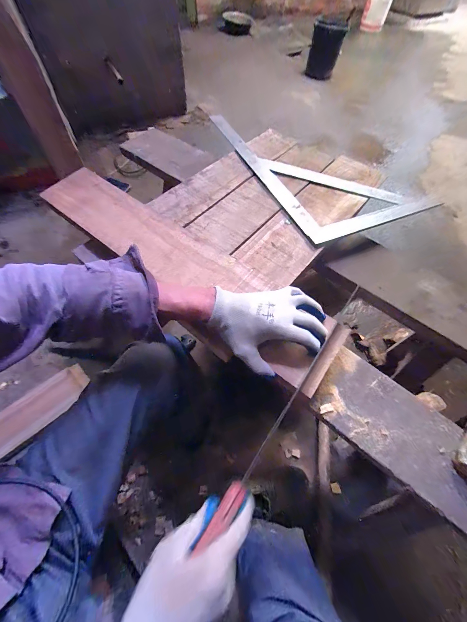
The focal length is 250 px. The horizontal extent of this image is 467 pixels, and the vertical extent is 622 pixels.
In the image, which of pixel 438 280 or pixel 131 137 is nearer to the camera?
pixel 438 280

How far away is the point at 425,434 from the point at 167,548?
39.5 cm

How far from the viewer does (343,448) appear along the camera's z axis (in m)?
0.652

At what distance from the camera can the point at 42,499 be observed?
0.329 meters

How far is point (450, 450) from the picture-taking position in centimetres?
37.7

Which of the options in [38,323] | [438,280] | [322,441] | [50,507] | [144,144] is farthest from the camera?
[322,441]

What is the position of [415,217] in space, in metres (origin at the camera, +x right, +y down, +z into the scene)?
(0.440, -0.227, 0.599)

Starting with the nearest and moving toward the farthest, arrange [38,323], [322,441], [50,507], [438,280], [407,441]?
[38,323], [50,507], [407,441], [438,280], [322,441]

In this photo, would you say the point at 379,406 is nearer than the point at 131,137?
Yes

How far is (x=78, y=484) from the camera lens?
35.3cm

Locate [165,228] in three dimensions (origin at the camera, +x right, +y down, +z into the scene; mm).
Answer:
(-137, -164, 496)

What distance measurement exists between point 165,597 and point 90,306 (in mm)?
300

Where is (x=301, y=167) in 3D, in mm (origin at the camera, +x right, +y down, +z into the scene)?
(182, -382, 662)

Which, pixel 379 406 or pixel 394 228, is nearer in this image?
pixel 379 406

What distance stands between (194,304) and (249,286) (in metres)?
0.124

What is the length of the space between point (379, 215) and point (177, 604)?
2.385 feet

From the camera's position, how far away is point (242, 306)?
0.361 meters

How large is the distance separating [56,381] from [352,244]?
0.984 metres

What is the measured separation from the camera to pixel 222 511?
26.3 centimetres

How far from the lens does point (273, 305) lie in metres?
0.364

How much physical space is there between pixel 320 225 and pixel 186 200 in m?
0.318

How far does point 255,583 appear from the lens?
0.410 m

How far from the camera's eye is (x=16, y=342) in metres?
0.271
